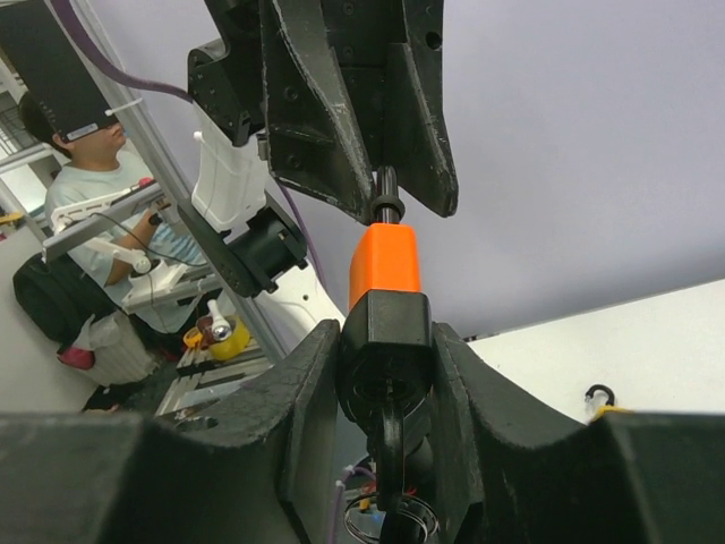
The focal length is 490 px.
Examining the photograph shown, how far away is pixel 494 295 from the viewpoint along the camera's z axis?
33.23 inches

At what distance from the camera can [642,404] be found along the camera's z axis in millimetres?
616

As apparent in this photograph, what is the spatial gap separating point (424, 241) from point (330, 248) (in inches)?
6.13

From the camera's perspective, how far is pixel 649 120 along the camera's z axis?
2.179 ft

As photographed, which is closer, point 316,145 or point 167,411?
point 316,145

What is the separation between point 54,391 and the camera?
250.4 cm

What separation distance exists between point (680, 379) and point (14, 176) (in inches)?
118.53

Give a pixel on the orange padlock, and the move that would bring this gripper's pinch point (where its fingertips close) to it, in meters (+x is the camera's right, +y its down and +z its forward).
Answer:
[382,263], offset (-0.001, -0.020, -0.021)

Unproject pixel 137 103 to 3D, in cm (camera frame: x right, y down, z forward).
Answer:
(-30.9, -23.2, 69.6)

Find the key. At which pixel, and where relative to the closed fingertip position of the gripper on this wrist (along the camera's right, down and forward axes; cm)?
[386,444], offset (-0.1, 2.2, -3.4)

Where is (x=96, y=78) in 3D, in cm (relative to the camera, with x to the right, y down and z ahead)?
(-35.5, -25.9, 67.7)

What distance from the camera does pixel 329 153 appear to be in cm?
20.0

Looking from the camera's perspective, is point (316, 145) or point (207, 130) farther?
point (207, 130)

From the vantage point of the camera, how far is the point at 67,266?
2.440 meters

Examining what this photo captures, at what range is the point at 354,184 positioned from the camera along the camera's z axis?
0.582ft

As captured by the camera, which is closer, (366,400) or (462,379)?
(462,379)

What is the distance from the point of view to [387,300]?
0.121m

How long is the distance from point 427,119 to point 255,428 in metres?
0.152

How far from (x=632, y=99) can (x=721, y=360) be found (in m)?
0.374
